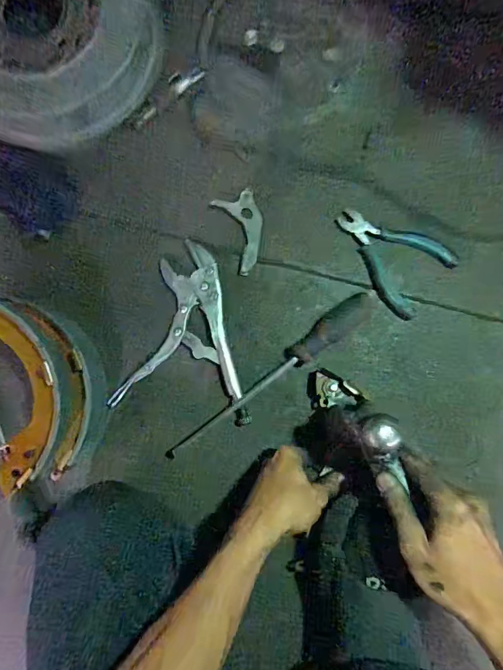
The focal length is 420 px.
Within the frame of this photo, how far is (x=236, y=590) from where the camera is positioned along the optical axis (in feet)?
1.167

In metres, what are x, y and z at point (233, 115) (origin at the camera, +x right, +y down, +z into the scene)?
(-0.023, -0.291, 0.554)

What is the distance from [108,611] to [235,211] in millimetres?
451

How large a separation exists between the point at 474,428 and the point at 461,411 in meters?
0.026

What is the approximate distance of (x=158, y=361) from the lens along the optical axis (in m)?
0.519

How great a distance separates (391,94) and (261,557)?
55.9 centimetres

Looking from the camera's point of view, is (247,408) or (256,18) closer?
(247,408)

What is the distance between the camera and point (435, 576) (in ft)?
1.101

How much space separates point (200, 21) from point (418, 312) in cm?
47.9

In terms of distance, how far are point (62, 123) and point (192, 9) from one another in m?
0.234

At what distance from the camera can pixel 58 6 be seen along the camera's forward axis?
20.01 inches

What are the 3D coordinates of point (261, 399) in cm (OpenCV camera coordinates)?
(1.2, 7.9, 50.7)

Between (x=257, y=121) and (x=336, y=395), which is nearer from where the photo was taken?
(x=336, y=395)

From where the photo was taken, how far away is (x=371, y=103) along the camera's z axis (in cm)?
54.3

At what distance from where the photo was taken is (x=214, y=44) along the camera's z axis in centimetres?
56.2

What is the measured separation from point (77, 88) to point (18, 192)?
144mm

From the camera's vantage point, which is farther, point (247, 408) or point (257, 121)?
point (257, 121)

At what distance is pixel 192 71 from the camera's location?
0.555 metres

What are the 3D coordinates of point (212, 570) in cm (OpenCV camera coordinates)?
(-3.3, 20.1, 35.6)

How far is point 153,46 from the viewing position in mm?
522

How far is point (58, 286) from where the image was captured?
54.2 centimetres
